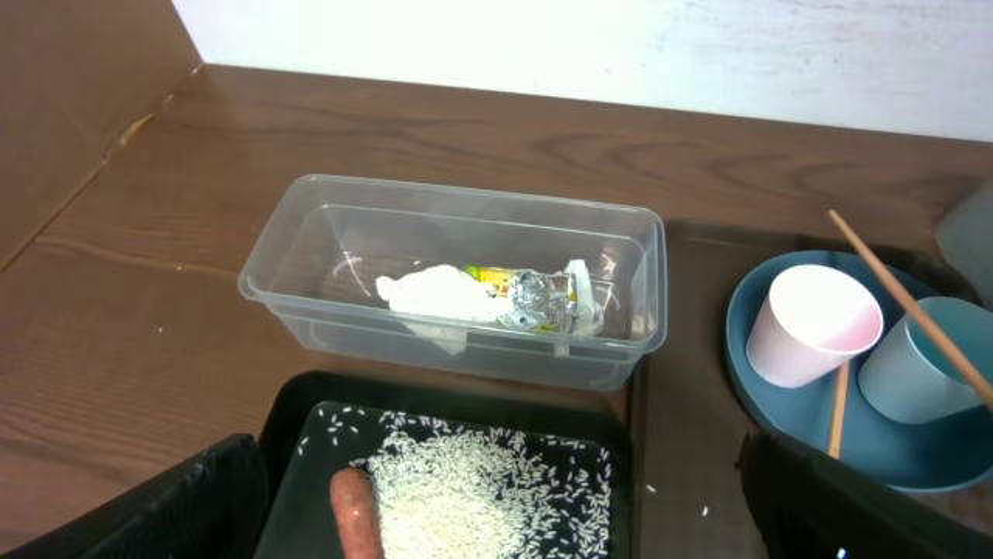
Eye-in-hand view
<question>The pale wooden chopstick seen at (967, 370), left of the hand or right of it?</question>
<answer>Right, judging by the image.</answer>
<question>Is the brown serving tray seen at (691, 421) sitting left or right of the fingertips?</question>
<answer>It's right for the brown serving tray seen at (691, 421).</answer>
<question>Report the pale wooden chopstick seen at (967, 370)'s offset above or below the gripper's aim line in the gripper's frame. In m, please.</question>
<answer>In the gripper's own frame, the vertical correction needed to align with the pale wooden chopstick seen at (967, 370) is 0.124 m down.</answer>
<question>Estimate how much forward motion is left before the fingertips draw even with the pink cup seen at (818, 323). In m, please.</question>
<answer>Estimated 0.263 m.</answer>
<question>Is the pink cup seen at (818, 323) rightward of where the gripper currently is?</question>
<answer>Yes</answer>
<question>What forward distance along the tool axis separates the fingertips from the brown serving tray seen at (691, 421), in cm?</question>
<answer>Something like 24.2 cm.</answer>
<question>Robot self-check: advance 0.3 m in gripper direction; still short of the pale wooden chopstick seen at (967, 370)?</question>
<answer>No</answer>
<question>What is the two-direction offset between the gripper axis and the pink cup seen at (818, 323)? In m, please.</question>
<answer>In the gripper's own frame, pointing the fingers straight at the pink cup seen at (818, 323) calls for a shift of 0.246 m right and 0.128 m down.</answer>
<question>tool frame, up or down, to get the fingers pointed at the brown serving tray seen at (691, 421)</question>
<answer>To aim directly at the brown serving tray seen at (691, 421), the end effector must shift, in its own frame, down.</answer>
